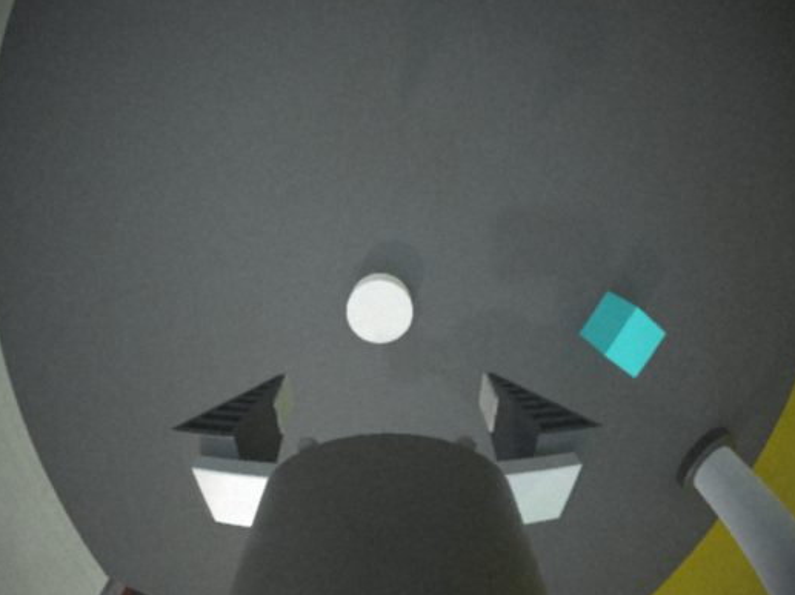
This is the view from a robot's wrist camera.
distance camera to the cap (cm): 22.2
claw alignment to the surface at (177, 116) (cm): left by 14.5, up by 13.1
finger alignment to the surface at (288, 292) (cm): left by 6.5, up by 0.2
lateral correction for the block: right
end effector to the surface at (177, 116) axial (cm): 12.2
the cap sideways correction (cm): left by 0.3
